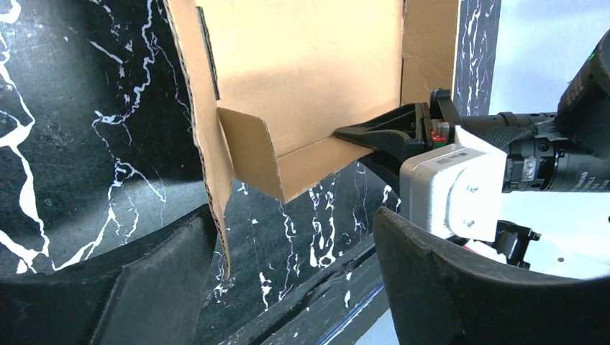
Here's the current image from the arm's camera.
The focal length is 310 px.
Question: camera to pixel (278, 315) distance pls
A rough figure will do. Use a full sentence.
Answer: The camera sees pixel (278, 315) at a depth of 32 cm.

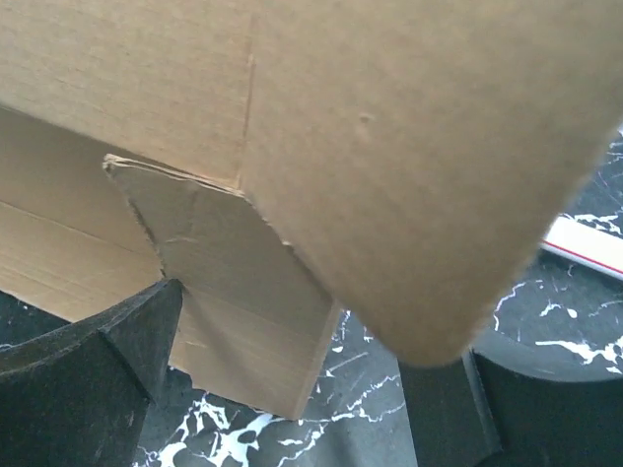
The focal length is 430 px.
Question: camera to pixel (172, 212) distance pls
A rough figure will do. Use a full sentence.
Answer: The camera sees pixel (172, 212) at a depth of 11 cm.

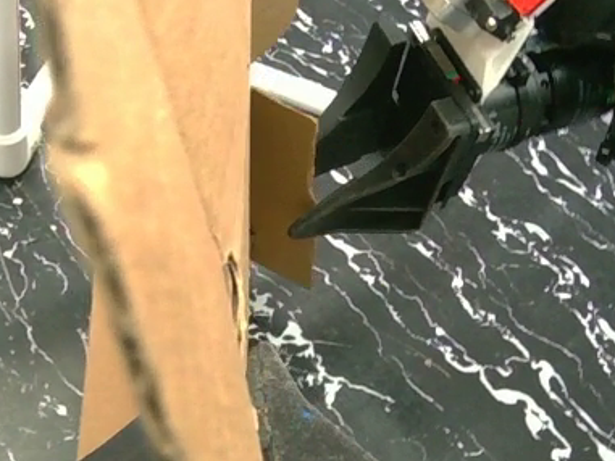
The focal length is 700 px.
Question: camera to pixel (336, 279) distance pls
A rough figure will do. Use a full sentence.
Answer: The camera sees pixel (336, 279) at a depth of 56 cm.

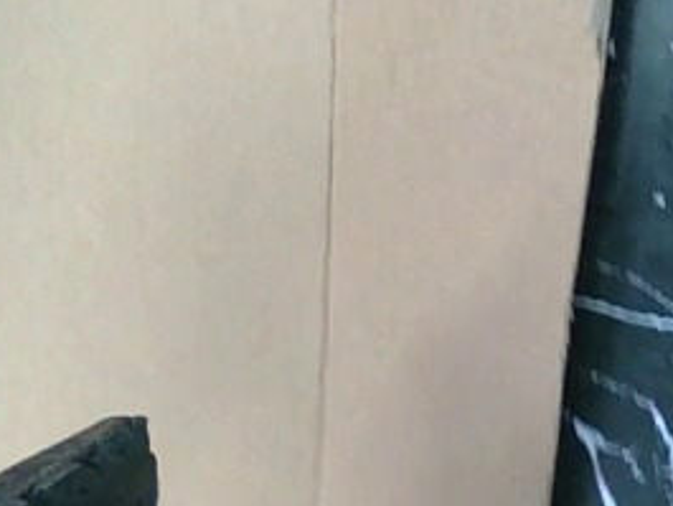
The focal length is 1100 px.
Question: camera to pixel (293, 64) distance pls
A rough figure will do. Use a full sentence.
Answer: The camera sees pixel (293, 64) at a depth of 23 cm.

